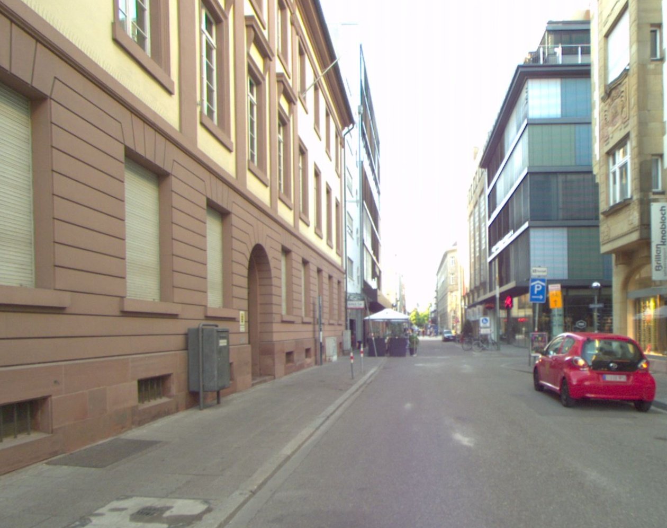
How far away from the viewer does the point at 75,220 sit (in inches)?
259

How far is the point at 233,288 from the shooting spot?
1143 centimetres

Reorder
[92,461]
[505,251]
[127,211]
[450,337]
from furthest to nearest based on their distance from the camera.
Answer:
[450,337] > [505,251] > [127,211] > [92,461]

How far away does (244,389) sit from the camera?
11.5m

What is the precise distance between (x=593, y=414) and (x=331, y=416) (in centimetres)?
499

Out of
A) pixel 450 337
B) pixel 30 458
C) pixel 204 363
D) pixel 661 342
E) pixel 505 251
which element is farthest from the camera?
pixel 450 337

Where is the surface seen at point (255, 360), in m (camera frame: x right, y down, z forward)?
(-2.09, 2.82, 14.04)

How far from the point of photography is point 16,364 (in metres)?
5.45

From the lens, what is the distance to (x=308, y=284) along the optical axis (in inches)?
760

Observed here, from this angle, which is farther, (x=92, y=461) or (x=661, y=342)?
(x=661, y=342)

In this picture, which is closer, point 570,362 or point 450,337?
point 570,362

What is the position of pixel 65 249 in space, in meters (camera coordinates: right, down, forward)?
(-3.06, -0.10, 6.36)

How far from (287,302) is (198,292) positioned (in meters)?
6.99

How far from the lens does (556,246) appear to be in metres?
27.6

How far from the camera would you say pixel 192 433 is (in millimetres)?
7498

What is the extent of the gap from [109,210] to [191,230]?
8.00 ft

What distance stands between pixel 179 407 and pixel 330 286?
1641 centimetres

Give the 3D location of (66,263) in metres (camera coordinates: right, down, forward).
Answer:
(-3.05, 0.06, 6.34)

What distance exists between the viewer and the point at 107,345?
6.91 meters

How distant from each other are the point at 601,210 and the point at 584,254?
12937 mm

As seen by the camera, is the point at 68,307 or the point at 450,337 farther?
the point at 450,337

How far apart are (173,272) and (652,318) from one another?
14204 mm

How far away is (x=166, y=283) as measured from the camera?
8645mm
